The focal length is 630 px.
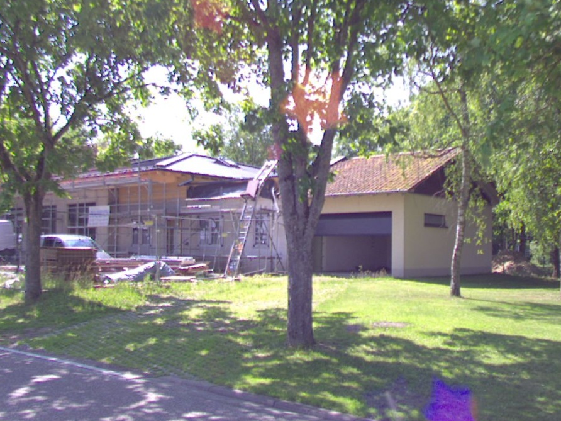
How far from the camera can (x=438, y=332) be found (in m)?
9.85

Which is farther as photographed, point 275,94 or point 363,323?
point 363,323

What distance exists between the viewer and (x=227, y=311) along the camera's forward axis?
13.2 metres

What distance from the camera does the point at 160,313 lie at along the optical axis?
43.3 ft

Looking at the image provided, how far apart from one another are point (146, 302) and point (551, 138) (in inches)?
421

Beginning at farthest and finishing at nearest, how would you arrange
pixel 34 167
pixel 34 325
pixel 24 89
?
pixel 34 167 > pixel 24 89 > pixel 34 325

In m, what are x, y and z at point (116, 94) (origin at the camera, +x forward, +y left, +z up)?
(15.32, 3.93, 2.69)

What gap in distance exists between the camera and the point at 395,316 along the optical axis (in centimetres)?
1163

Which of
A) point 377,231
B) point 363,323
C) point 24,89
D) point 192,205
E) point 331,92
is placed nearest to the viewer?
point 331,92

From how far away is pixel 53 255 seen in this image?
16.8 meters

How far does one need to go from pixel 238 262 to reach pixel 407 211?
7168 millimetres

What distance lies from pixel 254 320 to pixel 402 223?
1305 centimetres

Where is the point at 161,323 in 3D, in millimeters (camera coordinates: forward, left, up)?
(11647, 2174, -2024)

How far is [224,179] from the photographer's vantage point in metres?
33.9

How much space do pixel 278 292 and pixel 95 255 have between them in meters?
5.14

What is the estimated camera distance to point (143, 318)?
12571 millimetres

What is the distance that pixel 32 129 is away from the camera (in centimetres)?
1564

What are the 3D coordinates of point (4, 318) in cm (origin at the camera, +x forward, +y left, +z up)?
(1269, 548, -210)

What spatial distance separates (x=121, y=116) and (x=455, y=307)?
1013 cm

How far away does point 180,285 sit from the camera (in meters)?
17.5

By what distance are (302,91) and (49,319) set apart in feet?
24.5

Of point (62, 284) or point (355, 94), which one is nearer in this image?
point (355, 94)
